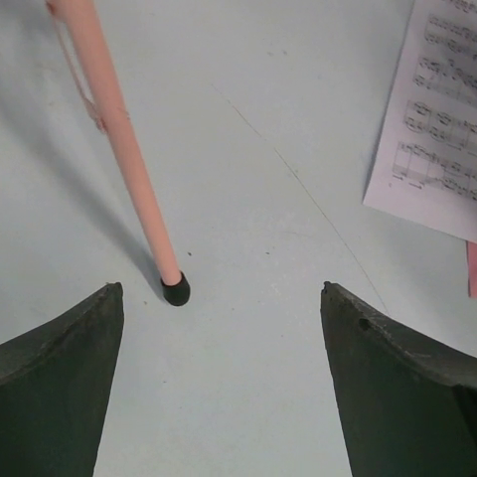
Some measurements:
My fingers vs the sheet music located at column 468, row 178: how far apart, left to right (inches)?
=> 8.4 right
Say the depth of the sheet music located at column 468, row 178. Use inches. Leave out the unit.
=> 14.7
